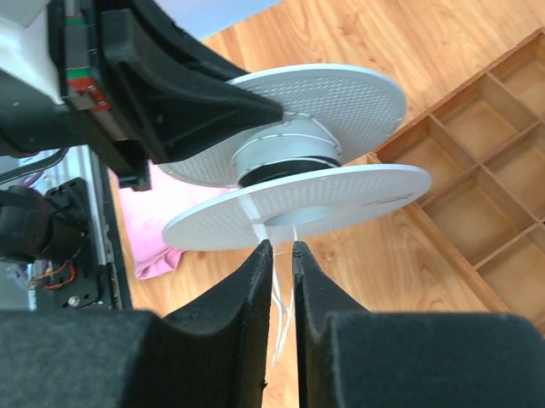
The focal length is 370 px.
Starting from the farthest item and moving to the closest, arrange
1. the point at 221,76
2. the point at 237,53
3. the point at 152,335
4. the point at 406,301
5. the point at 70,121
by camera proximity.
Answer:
1. the point at 237,53
2. the point at 406,301
3. the point at 221,76
4. the point at 70,121
5. the point at 152,335

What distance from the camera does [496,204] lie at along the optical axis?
409mm

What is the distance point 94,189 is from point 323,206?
1.528ft

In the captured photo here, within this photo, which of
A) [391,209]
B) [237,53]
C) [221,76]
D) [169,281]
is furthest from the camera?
[237,53]

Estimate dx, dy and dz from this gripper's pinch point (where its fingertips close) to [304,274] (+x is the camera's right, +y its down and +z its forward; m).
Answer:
(0.004, 0.002, -0.044)

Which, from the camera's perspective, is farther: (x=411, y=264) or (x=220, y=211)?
(x=411, y=264)

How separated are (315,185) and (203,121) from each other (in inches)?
2.92

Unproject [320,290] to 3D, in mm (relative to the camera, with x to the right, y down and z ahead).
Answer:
(12, 22, 92)

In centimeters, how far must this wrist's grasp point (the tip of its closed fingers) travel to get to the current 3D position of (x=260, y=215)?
8.1

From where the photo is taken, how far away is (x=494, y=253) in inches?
14.13

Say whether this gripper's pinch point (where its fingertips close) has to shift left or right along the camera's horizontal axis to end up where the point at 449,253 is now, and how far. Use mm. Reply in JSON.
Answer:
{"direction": "right", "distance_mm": 187}

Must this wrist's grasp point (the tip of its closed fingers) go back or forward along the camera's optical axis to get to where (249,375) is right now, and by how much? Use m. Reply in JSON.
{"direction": "back", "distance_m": 0.069}

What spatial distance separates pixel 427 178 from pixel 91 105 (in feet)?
0.608

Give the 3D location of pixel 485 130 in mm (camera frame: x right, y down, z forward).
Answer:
(267, -92, 437)

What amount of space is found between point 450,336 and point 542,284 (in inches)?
17.68

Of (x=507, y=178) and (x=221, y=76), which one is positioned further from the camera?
(x=507, y=178)

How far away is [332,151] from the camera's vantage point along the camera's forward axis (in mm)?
266

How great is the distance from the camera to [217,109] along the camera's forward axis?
0.679 feet

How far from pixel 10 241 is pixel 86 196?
15.7 centimetres

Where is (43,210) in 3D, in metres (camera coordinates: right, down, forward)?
(-0.283, 0.008, 0.475)

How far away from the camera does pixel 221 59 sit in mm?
203

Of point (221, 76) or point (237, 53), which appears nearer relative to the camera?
point (221, 76)

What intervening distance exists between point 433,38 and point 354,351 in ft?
1.875

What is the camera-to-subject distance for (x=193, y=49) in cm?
18.8

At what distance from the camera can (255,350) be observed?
9.3 centimetres

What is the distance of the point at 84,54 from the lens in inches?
5.29

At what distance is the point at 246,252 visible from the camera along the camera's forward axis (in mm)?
488
